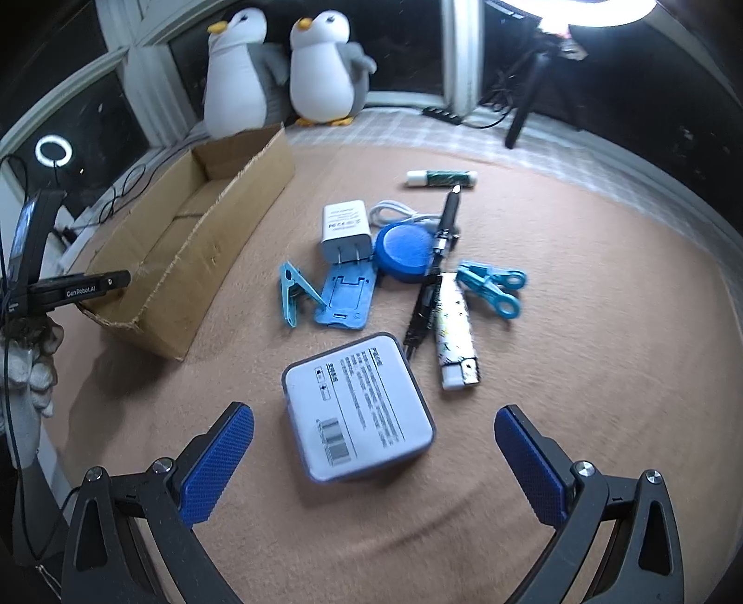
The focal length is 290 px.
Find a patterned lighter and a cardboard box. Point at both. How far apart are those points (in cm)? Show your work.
Patterned lighter: at (458, 359), depth ≈ 16.1 cm
Cardboard box: at (161, 309), depth ≈ 15.5 cm
Offset in the image plane ≈ 19.5 cm
Depth offset = 16.1 - 15.5 = 0.6 cm
Distance = sqrt(offset in the image plane^2 + depth offset^2) = sqrt(19.5^2 + 0.6^2) = 19.5 cm
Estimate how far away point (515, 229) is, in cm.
22.4
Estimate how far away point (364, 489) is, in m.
0.141
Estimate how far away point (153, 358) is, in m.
0.198
